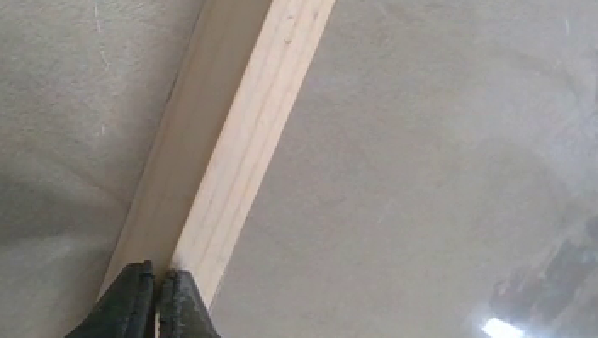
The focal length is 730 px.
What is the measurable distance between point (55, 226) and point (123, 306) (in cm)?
4.1

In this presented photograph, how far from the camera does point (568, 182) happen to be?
10.55 inches

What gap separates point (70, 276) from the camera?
0.155 m

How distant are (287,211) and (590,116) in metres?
0.124

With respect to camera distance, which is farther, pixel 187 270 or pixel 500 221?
pixel 500 221

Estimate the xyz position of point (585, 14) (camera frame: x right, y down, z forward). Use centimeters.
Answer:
(8.3, -4.6, 22.7)

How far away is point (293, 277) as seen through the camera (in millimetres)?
201

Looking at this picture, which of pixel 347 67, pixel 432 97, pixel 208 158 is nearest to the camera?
pixel 208 158

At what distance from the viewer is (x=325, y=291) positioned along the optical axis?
213 mm

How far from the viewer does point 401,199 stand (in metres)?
0.215

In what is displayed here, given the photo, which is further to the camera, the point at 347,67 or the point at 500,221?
the point at 500,221

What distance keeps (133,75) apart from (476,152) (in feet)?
0.394

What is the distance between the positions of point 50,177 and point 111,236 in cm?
2.3

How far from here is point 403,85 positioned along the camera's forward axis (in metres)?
0.193

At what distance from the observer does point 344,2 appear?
0.168 meters

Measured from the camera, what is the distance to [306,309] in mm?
211

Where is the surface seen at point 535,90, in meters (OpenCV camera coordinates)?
(0.070, -0.024, 0.230)

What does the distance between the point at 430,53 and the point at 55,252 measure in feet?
0.350

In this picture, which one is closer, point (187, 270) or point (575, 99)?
point (187, 270)

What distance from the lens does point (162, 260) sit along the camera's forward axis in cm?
14.5

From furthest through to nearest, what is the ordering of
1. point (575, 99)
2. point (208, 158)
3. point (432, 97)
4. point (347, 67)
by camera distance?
point (575, 99), point (432, 97), point (347, 67), point (208, 158)

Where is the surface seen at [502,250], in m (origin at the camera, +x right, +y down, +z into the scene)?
(0.069, 0.028, 0.263)

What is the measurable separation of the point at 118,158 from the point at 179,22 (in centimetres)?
3.1
